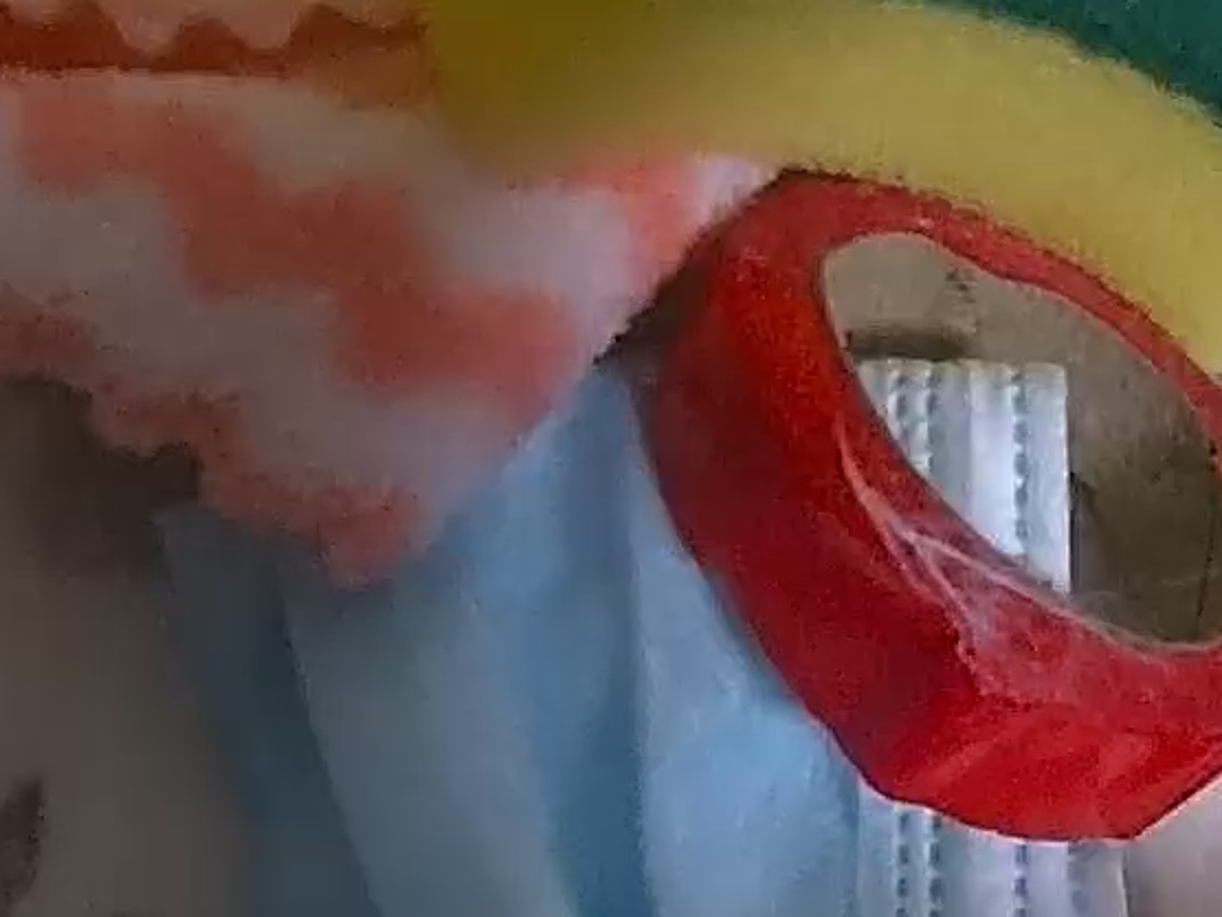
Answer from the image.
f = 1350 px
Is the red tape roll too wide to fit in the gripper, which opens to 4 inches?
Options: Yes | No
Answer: No
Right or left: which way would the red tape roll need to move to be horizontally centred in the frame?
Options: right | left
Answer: left
